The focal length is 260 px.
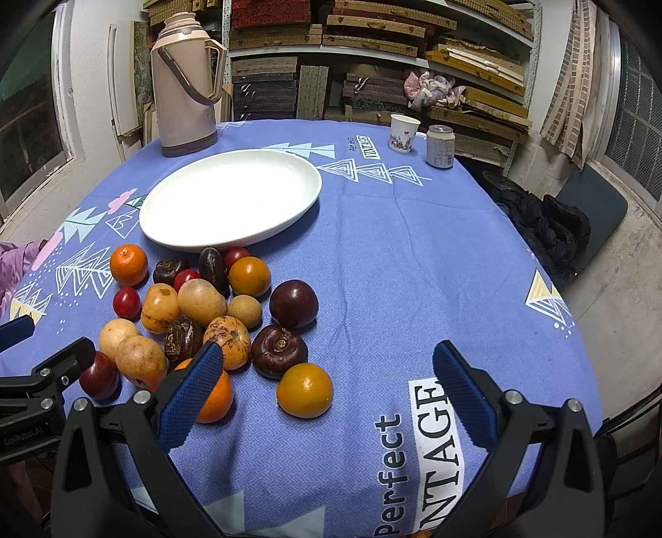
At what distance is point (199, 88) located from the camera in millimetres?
413

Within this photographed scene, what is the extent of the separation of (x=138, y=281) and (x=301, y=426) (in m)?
0.220

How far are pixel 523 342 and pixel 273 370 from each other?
246 millimetres

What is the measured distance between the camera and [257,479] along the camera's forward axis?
0.395 ft

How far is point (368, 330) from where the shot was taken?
213 mm

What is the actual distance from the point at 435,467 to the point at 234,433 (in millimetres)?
142

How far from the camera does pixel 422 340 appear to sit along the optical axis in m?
0.207

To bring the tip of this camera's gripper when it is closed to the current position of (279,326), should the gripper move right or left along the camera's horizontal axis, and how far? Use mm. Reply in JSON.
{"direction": "left", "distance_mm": 38}

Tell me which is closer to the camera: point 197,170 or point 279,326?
point 279,326

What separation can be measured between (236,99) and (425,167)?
1.314 meters

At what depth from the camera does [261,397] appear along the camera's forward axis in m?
0.166

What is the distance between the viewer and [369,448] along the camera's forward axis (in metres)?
0.141

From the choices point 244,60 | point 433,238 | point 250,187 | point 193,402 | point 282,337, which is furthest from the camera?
point 244,60

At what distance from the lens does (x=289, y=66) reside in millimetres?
1075

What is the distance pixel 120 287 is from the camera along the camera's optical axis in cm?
22.2

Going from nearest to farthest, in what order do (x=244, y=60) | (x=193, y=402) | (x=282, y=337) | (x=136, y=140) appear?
(x=193, y=402) < (x=282, y=337) < (x=244, y=60) < (x=136, y=140)

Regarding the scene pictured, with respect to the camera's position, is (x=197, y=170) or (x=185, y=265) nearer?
(x=185, y=265)

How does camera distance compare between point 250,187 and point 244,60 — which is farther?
point 244,60

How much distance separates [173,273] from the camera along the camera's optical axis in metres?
0.217

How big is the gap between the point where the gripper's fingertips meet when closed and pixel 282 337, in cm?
6.5

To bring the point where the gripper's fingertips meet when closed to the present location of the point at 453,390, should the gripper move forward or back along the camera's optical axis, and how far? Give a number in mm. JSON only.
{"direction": "back", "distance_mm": 44}

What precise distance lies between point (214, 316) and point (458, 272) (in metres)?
0.259

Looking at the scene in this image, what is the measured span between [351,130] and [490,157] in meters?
1.201

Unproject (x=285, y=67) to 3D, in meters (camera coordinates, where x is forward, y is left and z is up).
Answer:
(1.077, 0.235, 1.160)

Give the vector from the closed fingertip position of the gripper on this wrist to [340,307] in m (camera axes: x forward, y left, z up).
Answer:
(0.100, -0.011, 0.005)

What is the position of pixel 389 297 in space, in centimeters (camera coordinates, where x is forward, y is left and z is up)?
(24.0, -6.1, -2.4)

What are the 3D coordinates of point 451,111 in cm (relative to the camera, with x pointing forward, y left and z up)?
(108.8, -69.6, 89.8)
